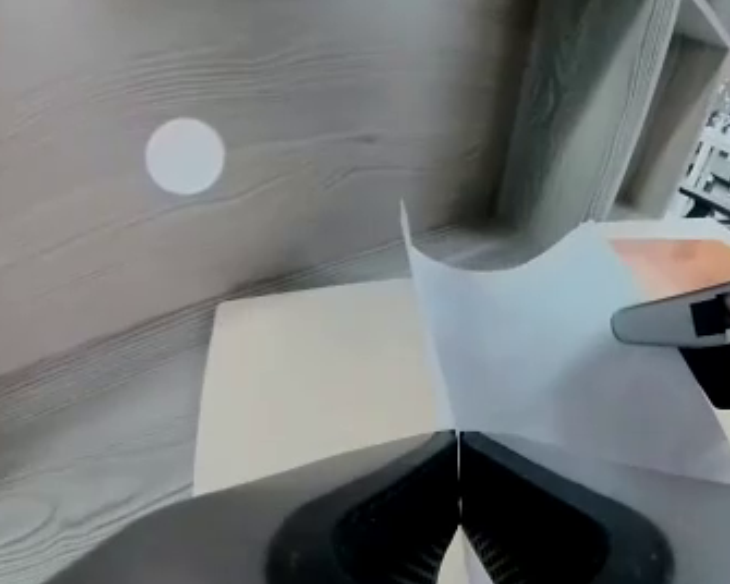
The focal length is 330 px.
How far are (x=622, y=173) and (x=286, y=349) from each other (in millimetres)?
300

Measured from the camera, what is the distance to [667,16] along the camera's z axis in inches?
4.83

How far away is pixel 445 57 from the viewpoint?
228 mm

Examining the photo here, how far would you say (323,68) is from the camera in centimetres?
20.3

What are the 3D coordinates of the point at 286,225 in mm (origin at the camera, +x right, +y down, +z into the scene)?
(-64, -52, 267)

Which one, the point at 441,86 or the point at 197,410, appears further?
the point at 441,86

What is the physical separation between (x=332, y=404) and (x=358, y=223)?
6.46 inches

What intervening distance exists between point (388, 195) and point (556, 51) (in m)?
0.208

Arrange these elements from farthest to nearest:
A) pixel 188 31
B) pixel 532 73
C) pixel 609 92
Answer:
pixel 532 73 → pixel 609 92 → pixel 188 31

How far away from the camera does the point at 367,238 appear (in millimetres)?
310

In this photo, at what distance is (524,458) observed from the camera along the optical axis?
80mm

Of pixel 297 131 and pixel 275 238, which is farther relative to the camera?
pixel 275 238

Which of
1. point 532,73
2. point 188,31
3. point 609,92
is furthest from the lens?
point 532,73

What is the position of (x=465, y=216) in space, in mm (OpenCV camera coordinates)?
(110, -85, 351)

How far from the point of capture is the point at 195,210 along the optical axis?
0.227 metres

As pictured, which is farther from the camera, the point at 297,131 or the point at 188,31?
the point at 297,131

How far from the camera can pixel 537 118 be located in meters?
0.267

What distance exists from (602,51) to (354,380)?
0.316 m

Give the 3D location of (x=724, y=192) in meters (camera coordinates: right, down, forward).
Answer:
(3.020, -0.842, 1.675)

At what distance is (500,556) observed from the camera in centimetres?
7.9

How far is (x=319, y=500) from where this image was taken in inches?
2.67

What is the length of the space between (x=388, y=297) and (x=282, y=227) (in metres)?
0.102

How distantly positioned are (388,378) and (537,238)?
0.232 metres
